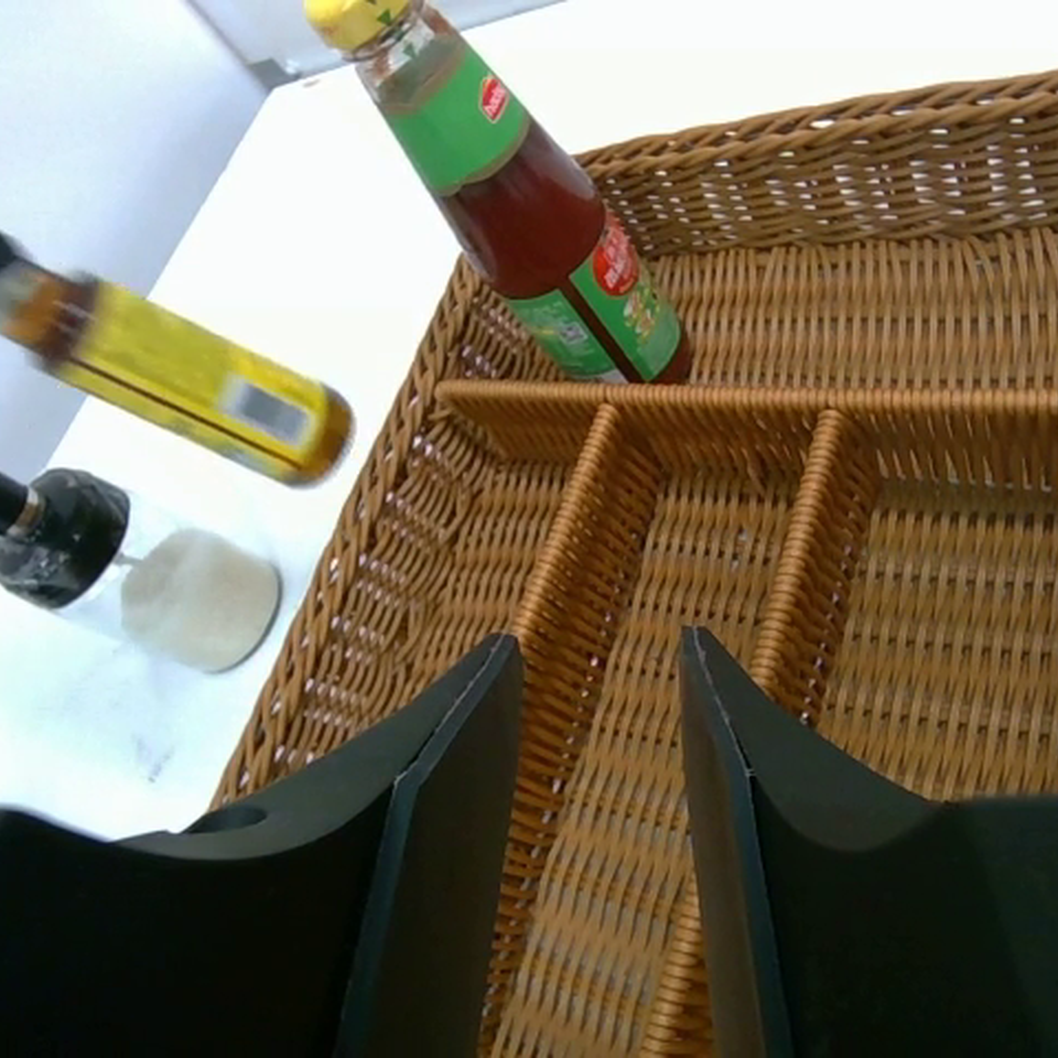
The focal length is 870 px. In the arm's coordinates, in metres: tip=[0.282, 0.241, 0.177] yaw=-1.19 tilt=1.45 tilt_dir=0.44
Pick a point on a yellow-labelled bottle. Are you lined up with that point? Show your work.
Yellow-labelled bottle: pixel (186, 380)
Going straight down, the gripper lands at: (837, 830)
Gap right in the image ≈ -0.161 m
Gap up in the image ≈ 0.136 m
Image right, in the arm's axes = (cos(yaw), sin(yaw)) = (cos(-1.19), sin(-1.19)) = (0.372, -0.928)
Image up, in the arm's axes = (-sin(yaw), cos(yaw)) = (0.928, 0.372)
Move = gap right × image right + gap up × image up = -0.161 × (0.372, -0.928) + 0.136 × (0.928, 0.372) = (0.066, 0.200) m
Target = tip + move = (0.282, 0.241) + (0.066, 0.200) = (0.348, 0.441) m
Distance to move = √(0.066² + 0.200²) = 0.211 m
Lined up (within 0.02 m)? 0.211 ≥ 0.02, so no
